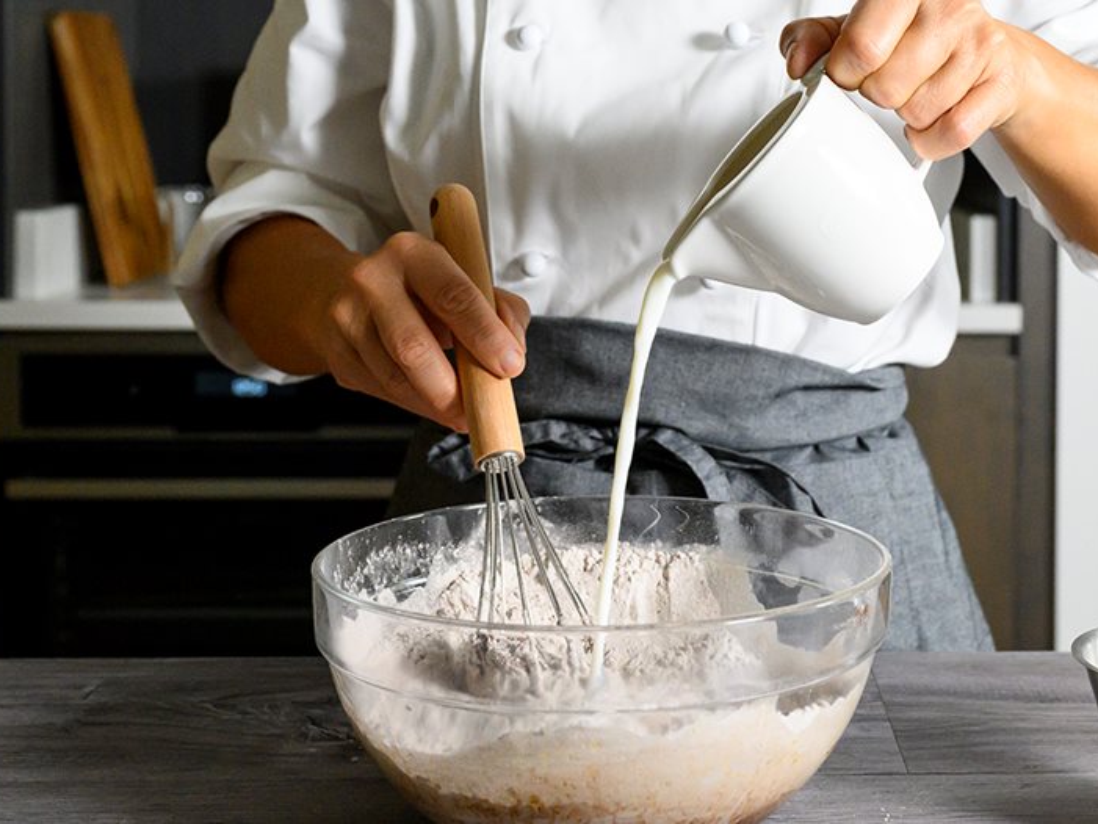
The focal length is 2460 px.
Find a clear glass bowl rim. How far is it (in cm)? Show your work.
Position in the image: (608, 627)
Edge pixels: (317, 580), (890, 571)
Apparent size = √((890 - 317)² + (580 - 571)²) = 573 px
Actual size ≈ 27.0 cm
Depth = focal length × actual size / apparent size = 2460 × 27.0 / 573 = 115.9 cm
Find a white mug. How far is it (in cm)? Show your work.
Position in the image: (815, 212)
Edge pixels: (693, 206), (937, 218)
Apparent size = √((937 - 693)² + (218 - 206)²) = 244 px
Actual size ≈ 11.6 cm
Depth = focal length × actual size / apparent size = 2460 × 11.6 / 244 = 117.0 cm
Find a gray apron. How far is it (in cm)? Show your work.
Position in the image: (730, 450)
Edge pixels: (420, 426), (946, 516)
Apparent size = √((946 - 420)² + (516 - 426)²) = 534 px
Actual size ≈ 32.9 cm
Depth = focal length × actual size / apparent size = 2460 × 32.9 / 534 = 151.6 cm
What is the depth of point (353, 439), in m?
2.47
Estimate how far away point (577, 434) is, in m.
1.50
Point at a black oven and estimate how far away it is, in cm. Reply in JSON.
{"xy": [174, 506], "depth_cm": 245.9}
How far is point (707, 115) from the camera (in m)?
1.51
